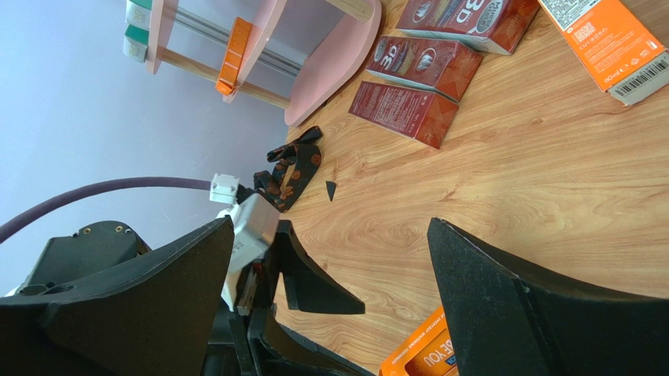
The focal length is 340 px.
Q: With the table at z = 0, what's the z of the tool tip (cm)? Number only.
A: 20.4
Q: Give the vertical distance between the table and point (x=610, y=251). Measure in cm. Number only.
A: 0.0
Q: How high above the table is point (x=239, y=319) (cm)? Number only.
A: 20.1
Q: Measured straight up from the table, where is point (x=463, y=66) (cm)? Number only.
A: 2.0
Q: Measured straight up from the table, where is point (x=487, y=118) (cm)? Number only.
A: 0.0
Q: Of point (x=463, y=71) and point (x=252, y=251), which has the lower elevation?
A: point (x=463, y=71)
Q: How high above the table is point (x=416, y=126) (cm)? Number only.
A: 4.1
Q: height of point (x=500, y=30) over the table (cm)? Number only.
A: 3.1
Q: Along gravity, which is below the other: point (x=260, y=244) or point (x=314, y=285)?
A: point (x=314, y=285)
